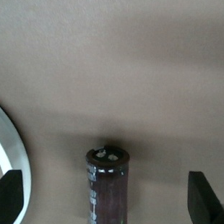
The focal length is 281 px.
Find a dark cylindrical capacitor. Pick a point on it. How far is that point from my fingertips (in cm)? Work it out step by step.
Where the fingertips would meet: pixel (105, 186), depth ≈ 16.4 cm
Dark cylindrical capacitor: pixel (107, 195), depth ≈ 17.9 cm
Ahead = object depth − fingertip depth = 17.9 − 16.4 = 1.5 cm
Right of the fingertips ≈ 0.0 cm
Down from the fingertips ≈ 1.2 cm
Distance = √(ahead² + right² + down²) = √(1.5² + 0.0² + 1.2²) = 1.9 cm
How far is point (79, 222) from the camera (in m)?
0.218
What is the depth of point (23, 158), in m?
0.204
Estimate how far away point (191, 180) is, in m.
0.142
